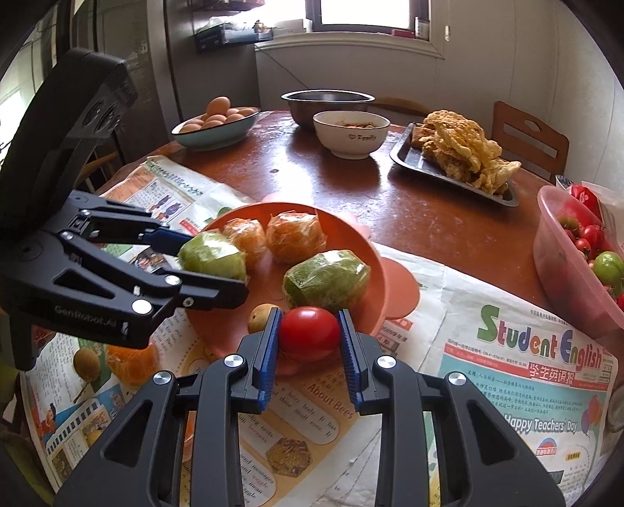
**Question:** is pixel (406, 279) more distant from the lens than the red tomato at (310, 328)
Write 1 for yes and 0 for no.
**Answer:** 1

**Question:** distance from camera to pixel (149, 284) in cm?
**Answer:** 8.5 cm

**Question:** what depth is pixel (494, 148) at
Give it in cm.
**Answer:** 24.8 cm

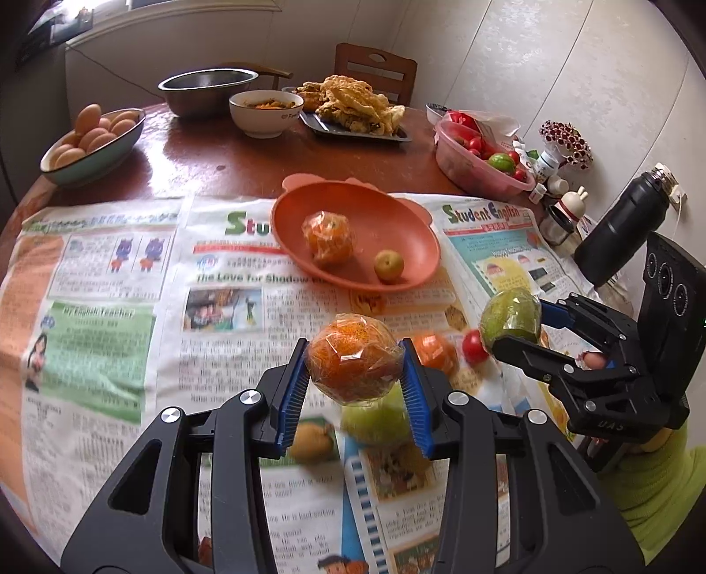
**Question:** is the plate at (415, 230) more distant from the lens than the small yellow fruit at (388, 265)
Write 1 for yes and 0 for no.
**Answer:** 1

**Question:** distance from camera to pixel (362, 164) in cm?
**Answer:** 37.0 cm

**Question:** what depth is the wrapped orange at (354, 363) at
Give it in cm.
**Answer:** 9.8 cm

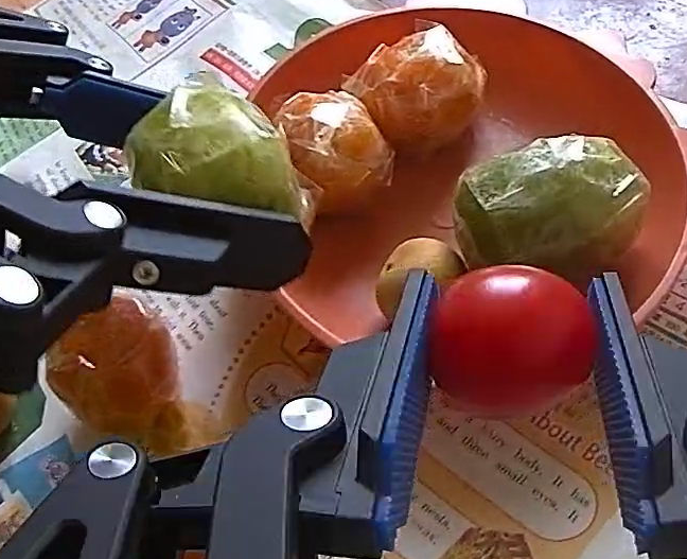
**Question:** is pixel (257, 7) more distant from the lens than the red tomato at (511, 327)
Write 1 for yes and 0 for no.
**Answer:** 1

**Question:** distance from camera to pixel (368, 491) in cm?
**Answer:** 8.0 cm

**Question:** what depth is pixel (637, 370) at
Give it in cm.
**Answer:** 8.8 cm

